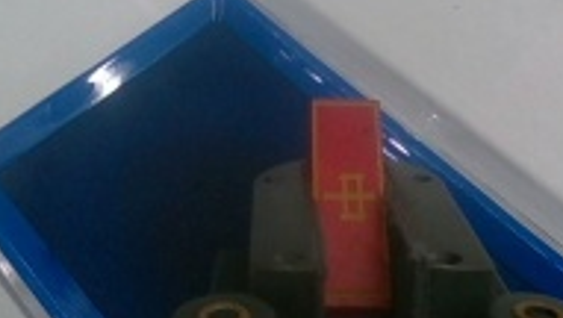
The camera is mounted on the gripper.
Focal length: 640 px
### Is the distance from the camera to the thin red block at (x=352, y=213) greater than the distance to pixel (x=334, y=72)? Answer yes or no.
no

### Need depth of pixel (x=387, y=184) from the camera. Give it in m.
I'd say 0.097 m.

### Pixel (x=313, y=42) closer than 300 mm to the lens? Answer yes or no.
yes

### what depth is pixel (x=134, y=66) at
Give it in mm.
Pixel (x=134, y=66) sits about 155 mm away.

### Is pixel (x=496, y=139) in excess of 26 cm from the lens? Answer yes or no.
no

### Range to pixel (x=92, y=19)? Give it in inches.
It's roughly 7.3 in from the lens.

